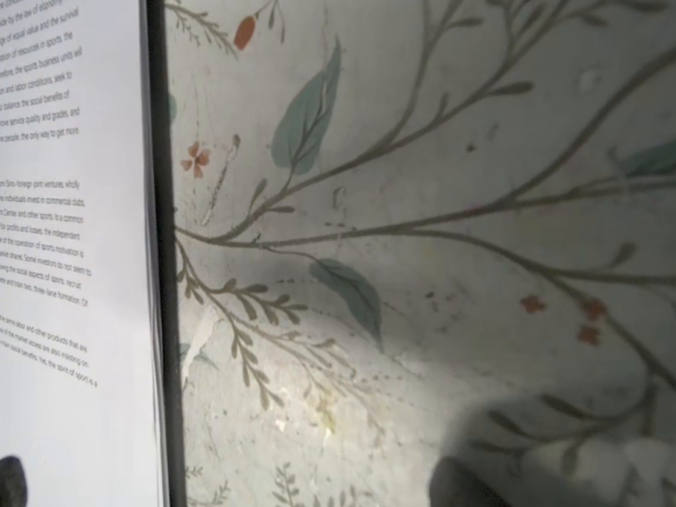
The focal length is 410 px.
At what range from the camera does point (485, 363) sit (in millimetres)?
105

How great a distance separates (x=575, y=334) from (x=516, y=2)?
0.065 meters

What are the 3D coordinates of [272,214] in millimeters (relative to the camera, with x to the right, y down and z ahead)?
(-20, -11, 117)

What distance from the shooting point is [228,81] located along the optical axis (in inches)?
4.57

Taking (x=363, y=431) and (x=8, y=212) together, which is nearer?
(x=363, y=431)

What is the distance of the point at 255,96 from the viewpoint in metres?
0.114

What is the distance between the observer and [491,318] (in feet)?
0.340

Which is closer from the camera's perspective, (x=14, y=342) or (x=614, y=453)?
(x=614, y=453)

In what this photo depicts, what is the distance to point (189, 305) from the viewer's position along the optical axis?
132mm

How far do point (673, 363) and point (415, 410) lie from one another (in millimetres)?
49

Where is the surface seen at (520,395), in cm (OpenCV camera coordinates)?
(3.8, 3.0, 10.4)

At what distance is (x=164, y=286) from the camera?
0.135 metres

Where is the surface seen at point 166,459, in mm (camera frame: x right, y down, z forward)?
(-65, 74, 144)

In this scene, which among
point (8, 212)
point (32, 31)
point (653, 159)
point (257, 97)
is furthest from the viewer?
point (8, 212)

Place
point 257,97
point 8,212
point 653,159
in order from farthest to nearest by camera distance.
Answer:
point 8,212 → point 257,97 → point 653,159

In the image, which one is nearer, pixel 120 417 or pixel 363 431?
pixel 363 431

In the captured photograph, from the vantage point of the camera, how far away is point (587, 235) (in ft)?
0.315

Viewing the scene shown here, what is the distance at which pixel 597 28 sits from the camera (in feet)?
0.298

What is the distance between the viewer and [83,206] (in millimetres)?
138

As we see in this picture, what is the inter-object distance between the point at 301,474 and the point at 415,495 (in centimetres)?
3.3

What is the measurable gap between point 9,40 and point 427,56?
166 millimetres

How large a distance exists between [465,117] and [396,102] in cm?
1.5

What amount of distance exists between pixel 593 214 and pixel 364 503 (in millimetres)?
88
